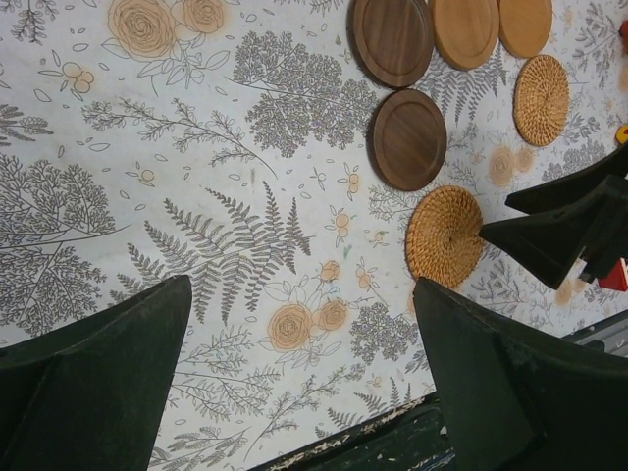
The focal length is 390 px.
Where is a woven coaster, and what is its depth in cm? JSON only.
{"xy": [542, 93], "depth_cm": 42.6}
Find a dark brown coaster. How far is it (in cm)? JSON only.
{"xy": [391, 31], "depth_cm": 32.0}
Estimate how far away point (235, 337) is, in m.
0.29
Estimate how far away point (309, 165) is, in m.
0.30
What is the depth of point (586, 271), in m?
0.31
